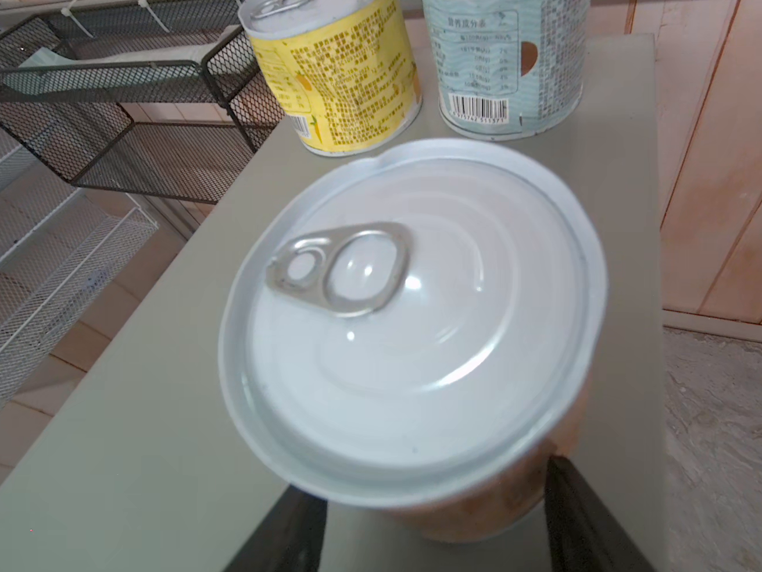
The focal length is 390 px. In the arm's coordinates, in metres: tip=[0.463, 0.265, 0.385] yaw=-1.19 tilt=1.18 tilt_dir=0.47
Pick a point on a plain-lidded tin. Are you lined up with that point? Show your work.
Plain-lidded tin: at (320, 18)
Going straight down, the gripper lands at: (426, 481)
Offset right in the picture ≈ -0.034 m
Offset up in the picture ≈ 0.152 m
Picture right, in the arm's axes = (cos(yaw), sin(yaw)) = (cos(-1.19), sin(-1.19)) = (0.372, -0.928)
Picture up, in the arm's axes = (-sin(yaw), cos(yaw)) = (0.928, 0.372)
Move = offset right × picture right + offset up × picture up = -0.034 × (0.372, -0.928) + 0.152 × (0.928, 0.372) = (0.128, 0.088) m
New position = tip + move = (0.463, 0.265) + (0.128, 0.088) = (0.591, 0.353) m
Length of the move = √(0.128² + 0.088²) = 0.155 m
Lined up (within 0.02 m)? 0.155 ≥ 0.02, so no
